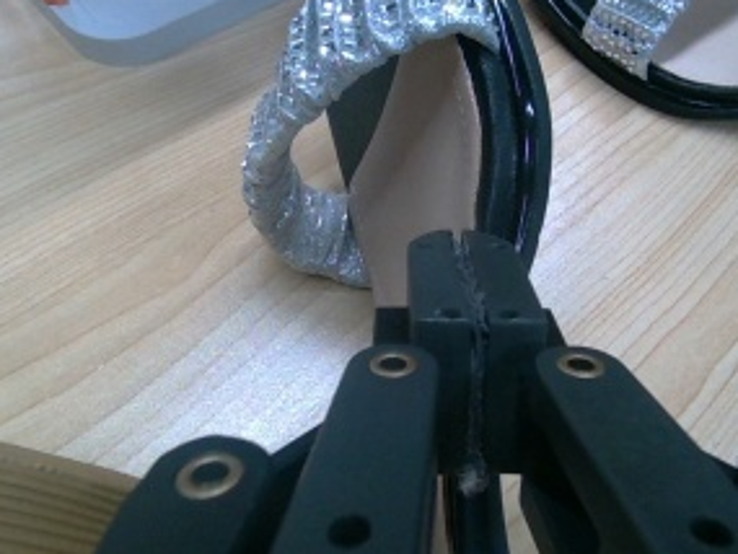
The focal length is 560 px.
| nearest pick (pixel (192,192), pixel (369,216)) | pixel (369,216) |
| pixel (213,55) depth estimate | 226 mm |
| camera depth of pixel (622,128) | 220 mm |
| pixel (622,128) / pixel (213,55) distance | 165 mm |
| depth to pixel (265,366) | 169 mm |
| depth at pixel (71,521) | 80 mm |
